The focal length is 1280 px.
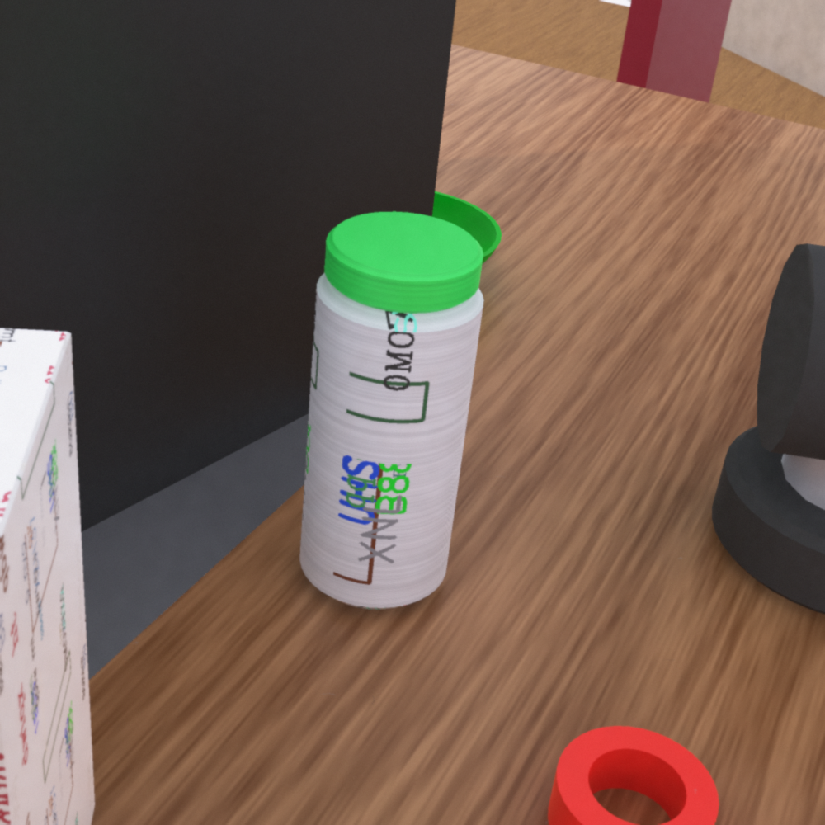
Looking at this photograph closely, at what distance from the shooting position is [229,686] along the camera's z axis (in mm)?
461

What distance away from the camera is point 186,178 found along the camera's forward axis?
19.42 inches

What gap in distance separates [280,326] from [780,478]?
0.229 m

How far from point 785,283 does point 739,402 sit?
0.468 ft

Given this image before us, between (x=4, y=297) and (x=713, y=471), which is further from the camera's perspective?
(x=713, y=471)

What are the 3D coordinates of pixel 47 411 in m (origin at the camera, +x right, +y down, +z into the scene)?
(-0.083, 0.000, 0.292)

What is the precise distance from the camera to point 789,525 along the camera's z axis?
0.521 meters

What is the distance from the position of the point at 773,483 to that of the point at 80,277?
11.68 inches

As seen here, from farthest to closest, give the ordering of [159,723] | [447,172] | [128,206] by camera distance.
[447,172], [128,206], [159,723]

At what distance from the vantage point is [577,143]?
0.995 m

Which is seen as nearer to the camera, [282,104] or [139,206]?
[139,206]

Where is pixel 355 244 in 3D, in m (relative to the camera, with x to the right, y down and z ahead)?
(-0.019, -0.058, 0.441)

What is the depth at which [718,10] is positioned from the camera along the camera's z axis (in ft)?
5.676

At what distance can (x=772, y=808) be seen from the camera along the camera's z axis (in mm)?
436

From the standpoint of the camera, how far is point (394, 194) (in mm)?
605

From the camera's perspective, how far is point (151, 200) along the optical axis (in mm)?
484

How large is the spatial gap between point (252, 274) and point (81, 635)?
22.4cm
